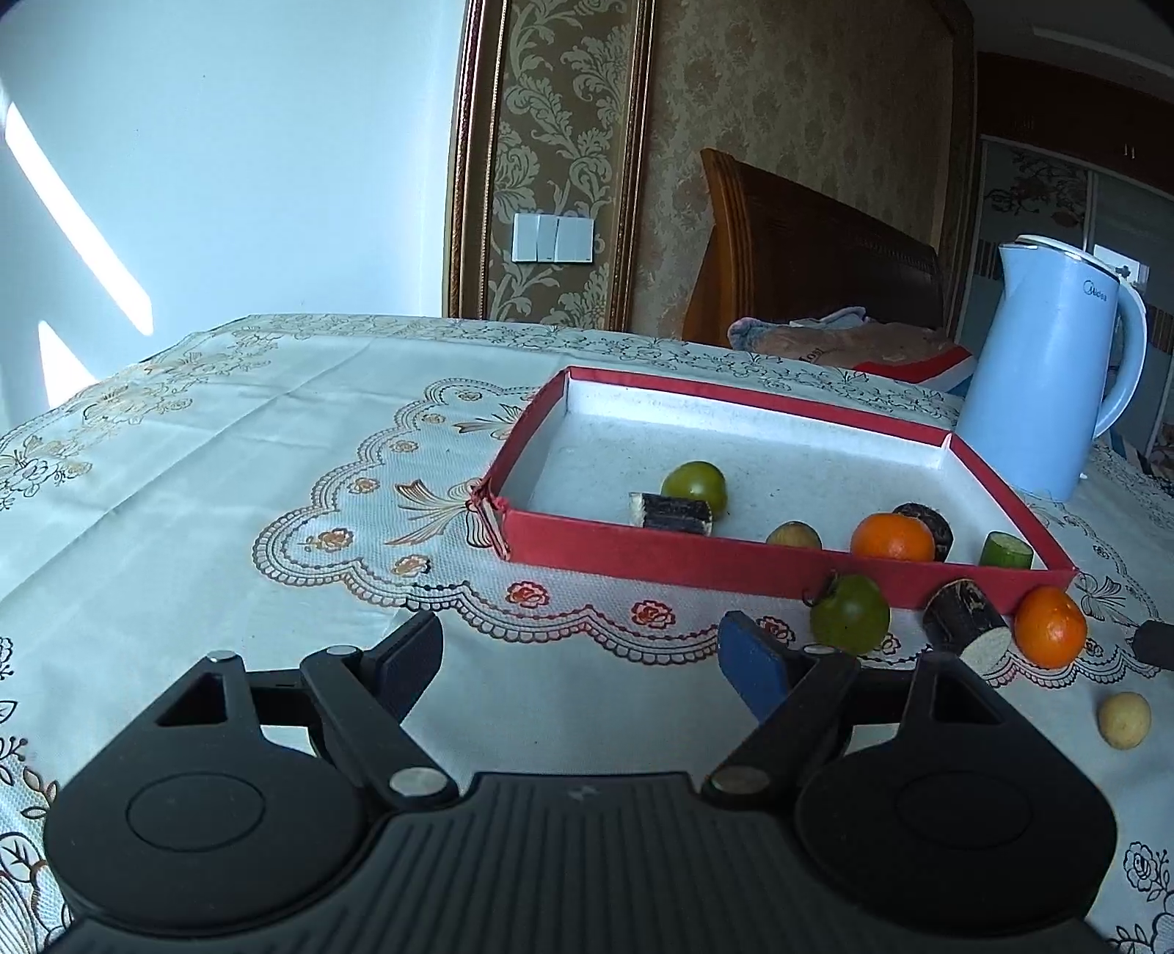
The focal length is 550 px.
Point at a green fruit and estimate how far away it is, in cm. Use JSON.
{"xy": [695, 481], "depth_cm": 27.0}
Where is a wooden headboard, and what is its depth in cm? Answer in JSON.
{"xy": [789, 253], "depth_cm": 128.3}
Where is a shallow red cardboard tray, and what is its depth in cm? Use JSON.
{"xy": [532, 538], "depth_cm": 22.8}
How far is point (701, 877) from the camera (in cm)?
4.3
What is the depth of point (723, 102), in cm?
108.0
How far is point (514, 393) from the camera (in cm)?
43.5
